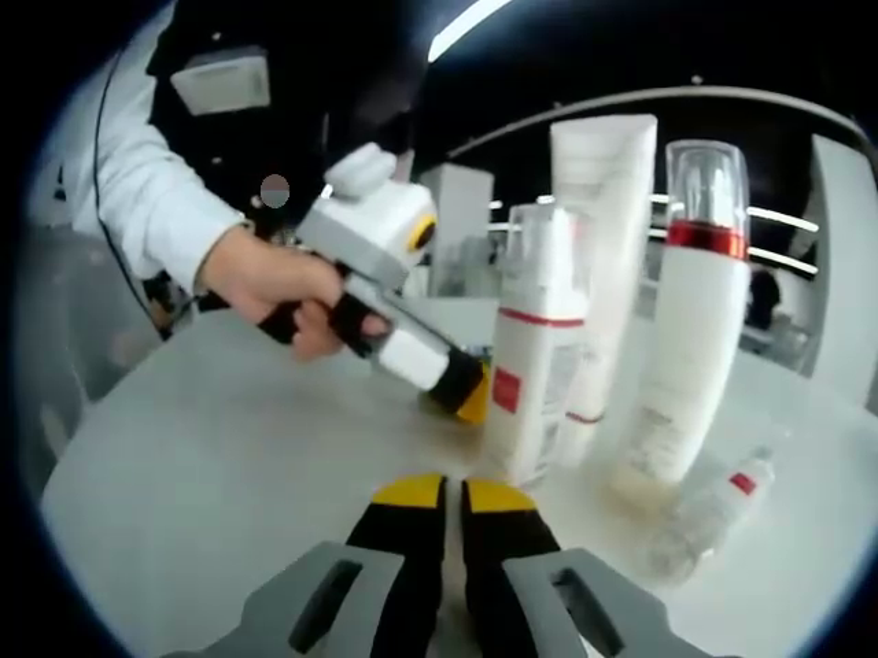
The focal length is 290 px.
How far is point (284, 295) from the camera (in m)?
0.148
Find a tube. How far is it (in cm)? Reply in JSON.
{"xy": [605, 154], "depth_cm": 10.1}
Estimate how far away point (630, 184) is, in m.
0.096
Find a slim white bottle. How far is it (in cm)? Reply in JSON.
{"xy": [543, 302], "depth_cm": 9.5}
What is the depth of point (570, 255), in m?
0.095
